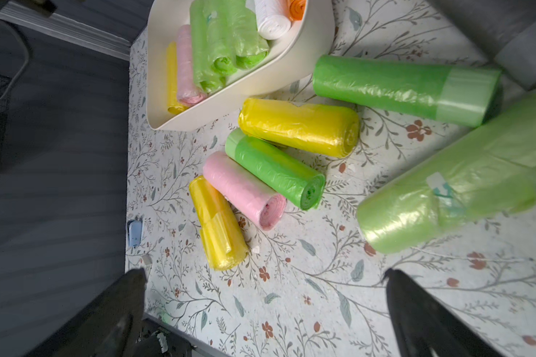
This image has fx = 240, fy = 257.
In the frame, the green roll at column 525, row 154 relative to the pink roll at column 243, row 189 is on the right.
Compared with the green roll at column 525, row 154, the pink roll at column 243, row 189 is, in distance from the camera, farther.
